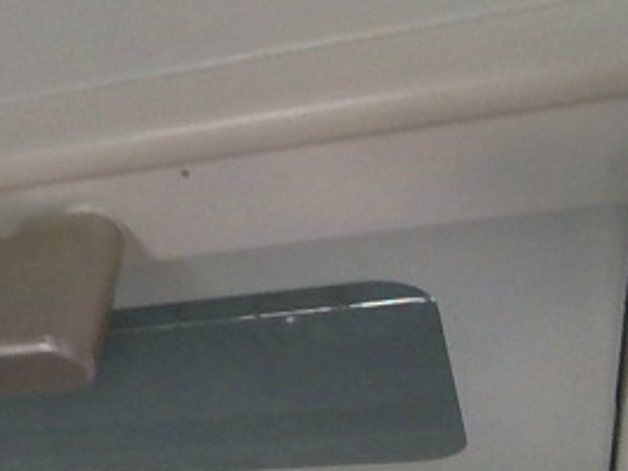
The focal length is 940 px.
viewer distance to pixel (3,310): 0.13 m
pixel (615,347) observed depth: 0.18 m
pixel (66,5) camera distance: 0.15 m
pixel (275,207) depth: 0.14 m
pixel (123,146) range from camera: 0.13 m
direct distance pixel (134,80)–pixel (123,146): 0.01 m
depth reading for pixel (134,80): 0.14 m
